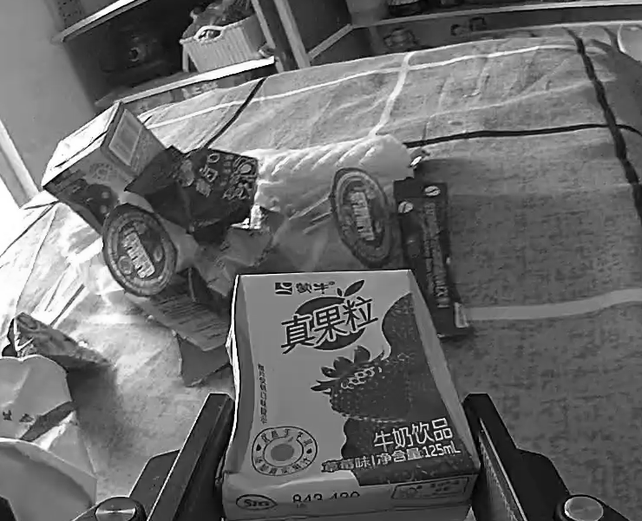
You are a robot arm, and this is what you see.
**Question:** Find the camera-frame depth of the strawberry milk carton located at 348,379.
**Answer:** 11.6 centimetres

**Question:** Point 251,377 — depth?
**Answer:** 11.7 centimetres

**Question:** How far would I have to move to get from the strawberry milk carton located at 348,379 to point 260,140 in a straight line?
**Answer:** 34.9 centimetres

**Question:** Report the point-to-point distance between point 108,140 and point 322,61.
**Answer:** 107.7 centimetres

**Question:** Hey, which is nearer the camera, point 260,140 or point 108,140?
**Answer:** point 108,140

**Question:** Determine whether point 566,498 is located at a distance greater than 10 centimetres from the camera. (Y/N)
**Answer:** N

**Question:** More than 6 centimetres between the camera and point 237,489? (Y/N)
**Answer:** Y

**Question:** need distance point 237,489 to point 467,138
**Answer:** 27.9 centimetres

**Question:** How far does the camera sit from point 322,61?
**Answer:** 122.3 centimetres

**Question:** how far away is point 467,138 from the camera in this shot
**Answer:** 32.1 centimetres

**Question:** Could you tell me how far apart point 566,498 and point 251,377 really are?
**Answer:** 7.1 centimetres

